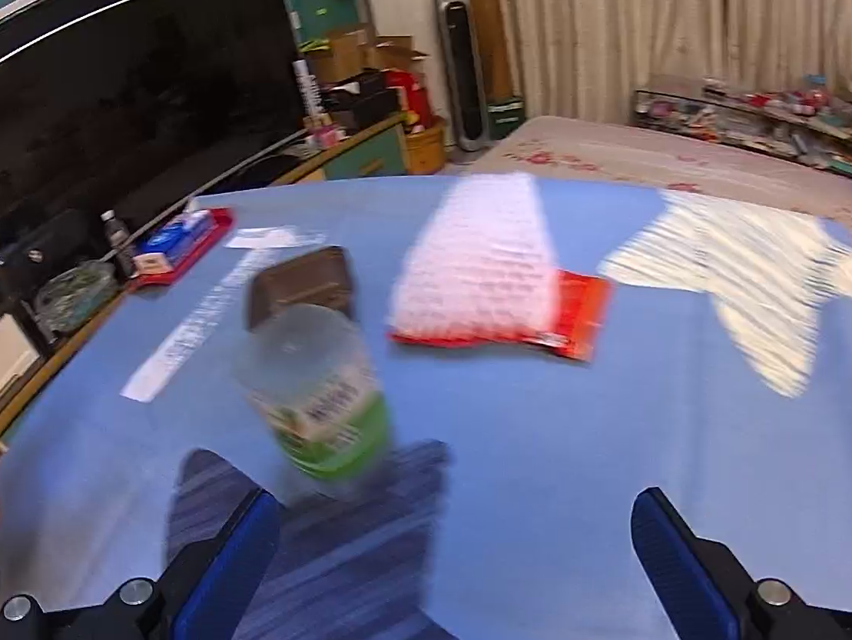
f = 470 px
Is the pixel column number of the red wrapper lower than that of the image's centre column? no
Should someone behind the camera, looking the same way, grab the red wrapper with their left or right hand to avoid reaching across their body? right
